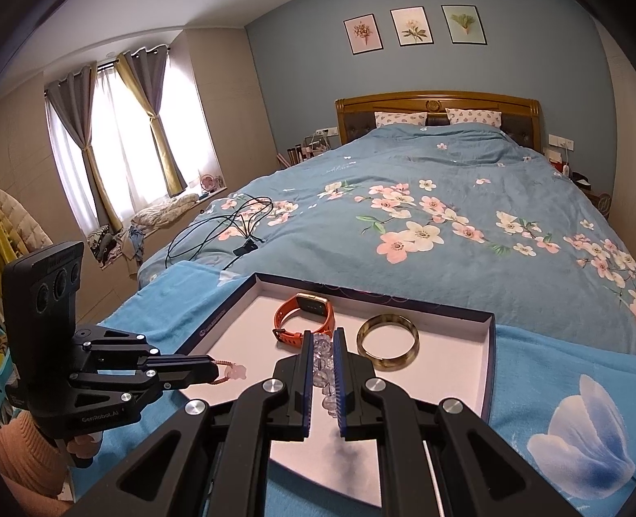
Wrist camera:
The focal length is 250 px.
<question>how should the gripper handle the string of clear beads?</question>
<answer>grip it gently and lift it slowly so the string doesn't snap or slip out.</answer>
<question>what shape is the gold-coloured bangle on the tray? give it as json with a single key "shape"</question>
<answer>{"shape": "ring"}</answer>
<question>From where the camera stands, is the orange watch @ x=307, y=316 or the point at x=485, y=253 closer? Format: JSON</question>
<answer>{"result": "orange watch @ x=307, y=316"}</answer>
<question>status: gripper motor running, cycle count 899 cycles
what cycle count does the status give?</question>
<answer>the status gives a count of 899 cycles.</answer>
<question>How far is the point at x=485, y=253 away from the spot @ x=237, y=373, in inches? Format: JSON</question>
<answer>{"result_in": 18.9}</answer>
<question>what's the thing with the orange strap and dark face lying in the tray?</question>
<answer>it's a watch, probably a smartwatch or fitness band.</answer>
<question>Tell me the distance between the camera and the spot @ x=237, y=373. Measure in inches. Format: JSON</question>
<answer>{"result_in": 6.5}</answer>
